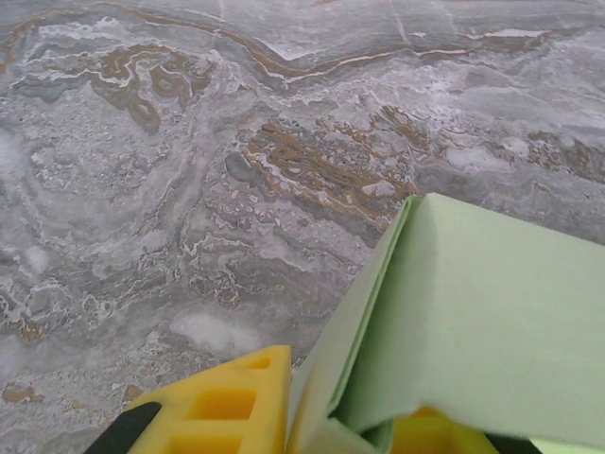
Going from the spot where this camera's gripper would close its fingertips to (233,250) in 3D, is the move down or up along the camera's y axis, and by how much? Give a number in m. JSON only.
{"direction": "up", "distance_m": 0.026}

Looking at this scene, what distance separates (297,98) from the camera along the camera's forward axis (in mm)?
186

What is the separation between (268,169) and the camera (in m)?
0.17

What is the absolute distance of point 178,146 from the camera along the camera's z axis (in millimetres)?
162

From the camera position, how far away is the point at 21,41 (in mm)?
163

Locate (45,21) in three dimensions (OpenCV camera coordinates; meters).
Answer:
(-0.120, -0.095, 0.169)

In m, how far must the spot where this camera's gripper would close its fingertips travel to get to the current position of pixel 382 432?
0.04

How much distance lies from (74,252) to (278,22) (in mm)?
155

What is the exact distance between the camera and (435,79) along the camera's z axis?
0.21 m

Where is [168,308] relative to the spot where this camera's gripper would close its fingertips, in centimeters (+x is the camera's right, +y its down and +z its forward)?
(-5.3, -0.5, 4.5)

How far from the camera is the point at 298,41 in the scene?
0.20 metres

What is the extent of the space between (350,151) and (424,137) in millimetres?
45

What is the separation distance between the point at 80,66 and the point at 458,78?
19.9cm

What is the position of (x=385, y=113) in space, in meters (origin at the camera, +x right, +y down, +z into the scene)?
(0.041, -0.060, 0.196)

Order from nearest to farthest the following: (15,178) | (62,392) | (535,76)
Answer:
(62,392)
(15,178)
(535,76)

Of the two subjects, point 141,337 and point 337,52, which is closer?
point 141,337

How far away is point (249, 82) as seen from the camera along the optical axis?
18.3cm

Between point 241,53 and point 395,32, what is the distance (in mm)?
96

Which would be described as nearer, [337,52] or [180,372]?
[180,372]

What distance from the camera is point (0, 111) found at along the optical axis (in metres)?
0.15

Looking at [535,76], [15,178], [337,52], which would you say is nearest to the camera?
[15,178]

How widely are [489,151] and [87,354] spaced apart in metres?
0.21

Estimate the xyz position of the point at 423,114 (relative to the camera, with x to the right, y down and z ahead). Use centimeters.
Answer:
(6.3, -6.1, 20.1)

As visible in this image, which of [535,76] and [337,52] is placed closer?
[337,52]

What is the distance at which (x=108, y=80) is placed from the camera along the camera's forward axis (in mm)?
165

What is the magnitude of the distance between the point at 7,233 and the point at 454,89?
22.6cm

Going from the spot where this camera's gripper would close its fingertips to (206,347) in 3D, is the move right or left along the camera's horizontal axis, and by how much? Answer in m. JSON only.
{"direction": "left", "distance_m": 0.038}
